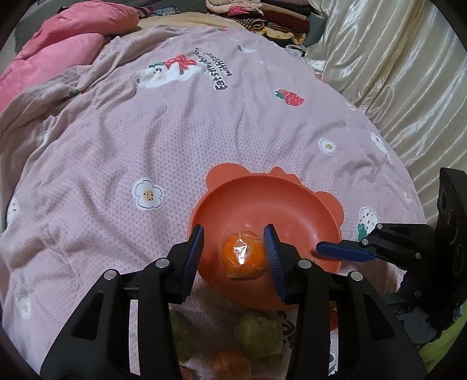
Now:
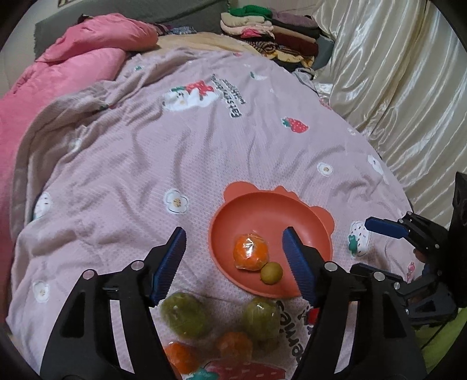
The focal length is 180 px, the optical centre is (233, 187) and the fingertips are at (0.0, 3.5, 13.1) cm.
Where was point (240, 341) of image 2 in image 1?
[236, 361]
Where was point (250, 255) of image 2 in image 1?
[244, 260]
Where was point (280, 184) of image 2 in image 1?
[276, 165]
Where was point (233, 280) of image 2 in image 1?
[224, 292]
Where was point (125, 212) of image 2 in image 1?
[86, 213]
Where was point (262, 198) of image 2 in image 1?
[254, 184]
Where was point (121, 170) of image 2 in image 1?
[85, 161]
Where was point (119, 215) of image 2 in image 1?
[81, 217]
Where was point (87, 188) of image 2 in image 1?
[50, 187]
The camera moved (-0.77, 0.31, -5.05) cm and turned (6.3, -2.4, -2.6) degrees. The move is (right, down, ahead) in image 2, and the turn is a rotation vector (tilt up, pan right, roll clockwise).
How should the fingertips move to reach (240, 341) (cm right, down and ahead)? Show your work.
Match in image 1: (236, 361)
Lens distortion: too large to triangulate
Depth by eye ≈ 13.1 cm
Right of the camera ≈ 0.7 cm
Down from the camera ≈ 15.4 cm
From the fingertips = (right, down, depth) − fingertips = (0.7, 15.4, 13.1) − (0.0, 3.5, 13.1) = (0.7, 11.9, 0.0) cm
Would the fingertips close on that exact spot? no
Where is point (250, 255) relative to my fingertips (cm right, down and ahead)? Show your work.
Match in image 1: (244, 260)
Lens distortion: small
Corrected for the turn = (244, 260) rotated by (-6.3, 2.4, 2.6) degrees = (248, 285)
Shift in y = 285 − 255 = 30 px
Pixels from centre = 285 − 187 = 98 px
Depth = (focal length × move down − pixels from centre × move ahead) / shift = (180 × 0.31 − 98 × (-5.05)) / 30 = (55.8 − (-494.9)) / 30 = 550.7 / 30 = 18.4 cm
Right of the camera ≈ 1.8 cm
Down from the camera ≈ 7.3 cm
From the fingertips = (right, down, depth) − fingertips = (1.8, 7.3, 18.4) − (0.0, 3.5, 13.1) = (1.8, 3.8, 5.3) cm
Would the fingertips close on that exact spot? no
